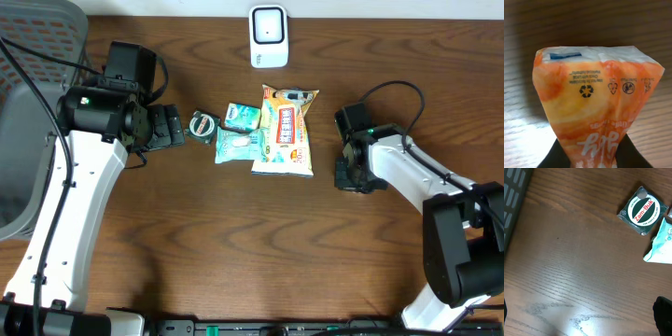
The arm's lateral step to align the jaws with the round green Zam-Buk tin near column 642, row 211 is 11 centimetres right.
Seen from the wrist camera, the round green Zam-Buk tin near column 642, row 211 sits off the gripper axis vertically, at 2 centimetres up.
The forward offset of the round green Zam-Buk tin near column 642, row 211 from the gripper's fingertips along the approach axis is 20 centimetres.
